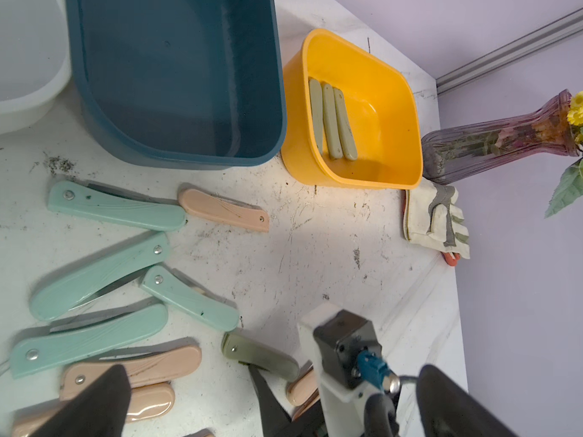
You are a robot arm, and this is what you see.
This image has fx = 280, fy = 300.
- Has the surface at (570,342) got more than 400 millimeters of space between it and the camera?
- Yes.
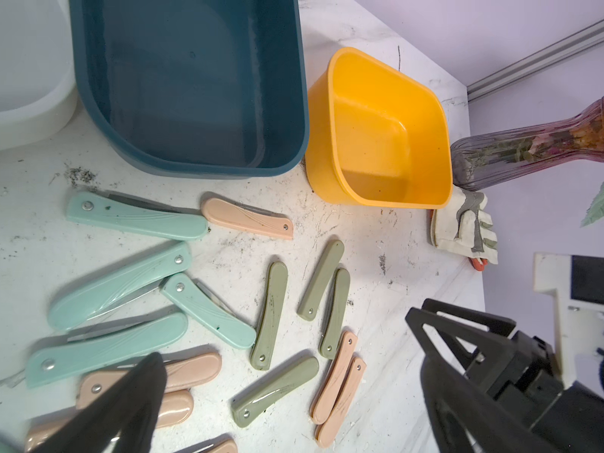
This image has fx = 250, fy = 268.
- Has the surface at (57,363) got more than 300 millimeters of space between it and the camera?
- No.
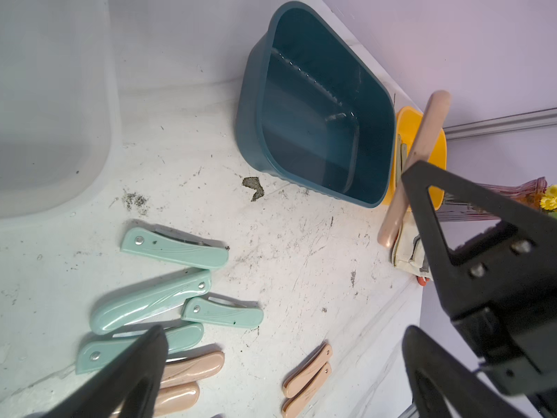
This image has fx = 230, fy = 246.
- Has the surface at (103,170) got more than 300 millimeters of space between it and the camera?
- No.
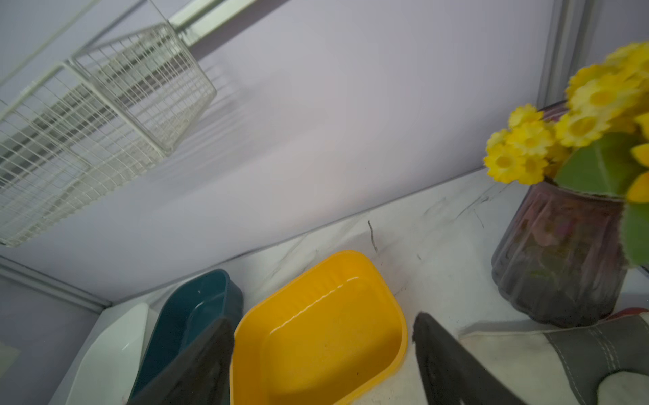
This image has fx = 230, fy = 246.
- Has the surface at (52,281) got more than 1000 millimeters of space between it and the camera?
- No.
